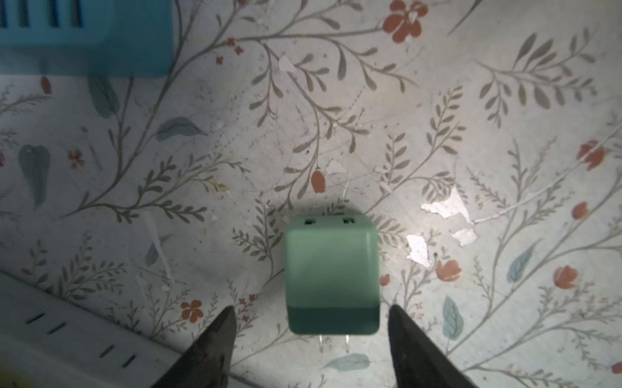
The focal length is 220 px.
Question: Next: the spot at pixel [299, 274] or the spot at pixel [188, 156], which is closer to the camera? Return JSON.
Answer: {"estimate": "spot at pixel [299, 274]"}

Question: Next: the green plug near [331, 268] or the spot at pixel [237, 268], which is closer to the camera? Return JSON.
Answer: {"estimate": "green plug near [331, 268]"}

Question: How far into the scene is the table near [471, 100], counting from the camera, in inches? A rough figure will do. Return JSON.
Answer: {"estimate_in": 4}

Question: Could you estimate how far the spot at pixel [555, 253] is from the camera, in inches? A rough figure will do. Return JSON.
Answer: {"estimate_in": 4}

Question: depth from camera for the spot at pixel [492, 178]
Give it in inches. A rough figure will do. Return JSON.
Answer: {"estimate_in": 4}

